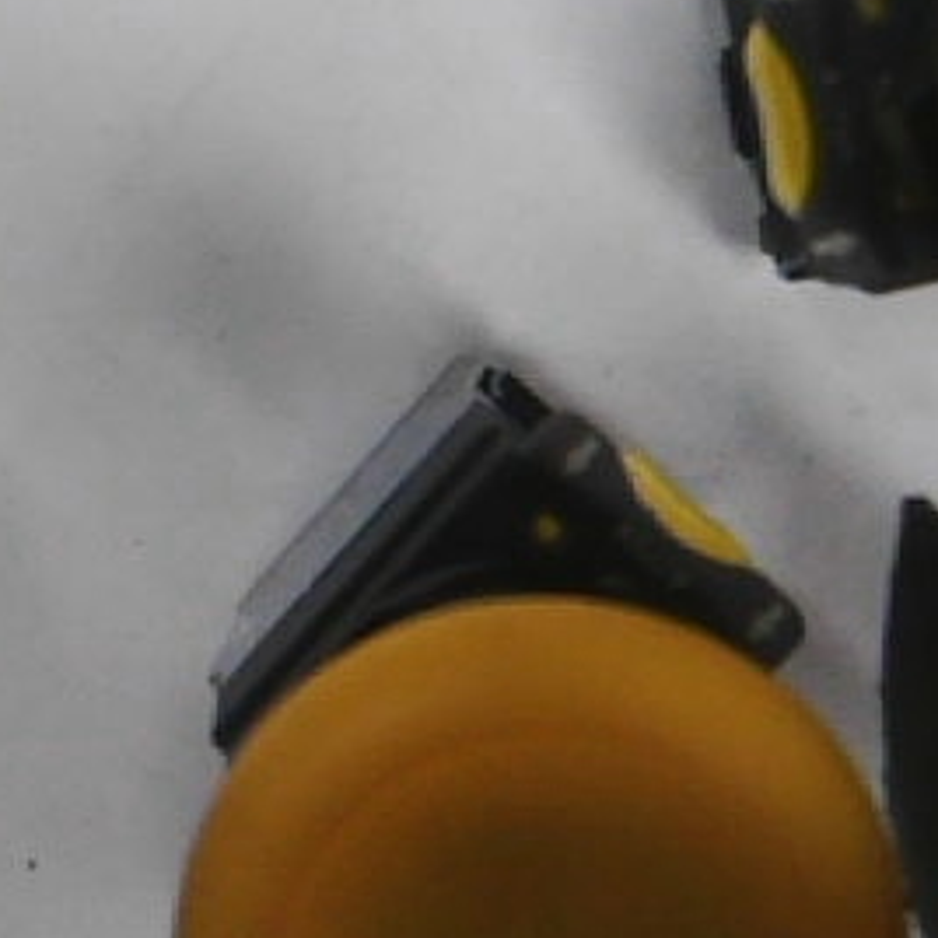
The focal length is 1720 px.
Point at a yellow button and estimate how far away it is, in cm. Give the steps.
Pixel: (544, 904)
Edge pixels: (187, 887), (897, 887)
Apparent size = 897 - 187 = 710 px
Physical size: about 3.7 cm
Distance from the camera = focal length * physical size / apparent size = 1720 * 3.7 / 710 = 9.0 cm
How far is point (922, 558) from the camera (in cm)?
11.4
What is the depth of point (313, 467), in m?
0.164
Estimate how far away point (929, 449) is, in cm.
16.6
